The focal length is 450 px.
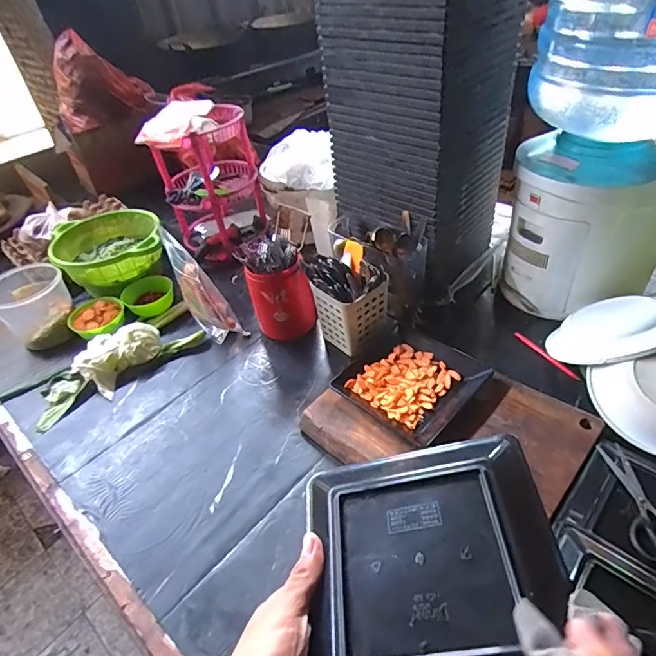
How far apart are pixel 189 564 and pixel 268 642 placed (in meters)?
0.339

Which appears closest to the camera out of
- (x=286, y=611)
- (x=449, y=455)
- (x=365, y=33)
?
(x=286, y=611)

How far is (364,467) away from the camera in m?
0.413

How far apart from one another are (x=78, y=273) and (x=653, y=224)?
1127 millimetres

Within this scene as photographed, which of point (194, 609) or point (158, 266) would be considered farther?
point (158, 266)

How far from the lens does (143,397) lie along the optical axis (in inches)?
32.67

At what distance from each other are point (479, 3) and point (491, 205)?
39.9 cm

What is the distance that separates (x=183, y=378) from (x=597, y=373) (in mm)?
712

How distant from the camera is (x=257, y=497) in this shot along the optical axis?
2.184ft

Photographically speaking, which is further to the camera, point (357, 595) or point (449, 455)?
point (449, 455)

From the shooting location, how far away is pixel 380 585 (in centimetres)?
32.9

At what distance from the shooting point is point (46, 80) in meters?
1.610

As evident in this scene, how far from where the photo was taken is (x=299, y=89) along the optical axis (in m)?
2.058

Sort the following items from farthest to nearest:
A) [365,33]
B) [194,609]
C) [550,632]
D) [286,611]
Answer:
[365,33] → [194,609] → [286,611] → [550,632]

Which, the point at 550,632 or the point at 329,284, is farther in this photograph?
the point at 329,284

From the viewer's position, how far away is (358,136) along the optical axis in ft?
2.741

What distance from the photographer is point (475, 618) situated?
298 millimetres

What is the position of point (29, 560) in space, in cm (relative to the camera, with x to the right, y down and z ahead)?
(-99.1, 77.1, 150.7)

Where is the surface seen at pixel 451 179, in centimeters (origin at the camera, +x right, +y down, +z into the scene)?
(22.0, -26.5, 80.3)

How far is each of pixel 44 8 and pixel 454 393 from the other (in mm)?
1747

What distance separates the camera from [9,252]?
121.3 cm

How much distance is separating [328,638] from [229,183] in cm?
106.1

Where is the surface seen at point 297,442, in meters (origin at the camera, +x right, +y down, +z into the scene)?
(-0.049, 0.186, 0.734)
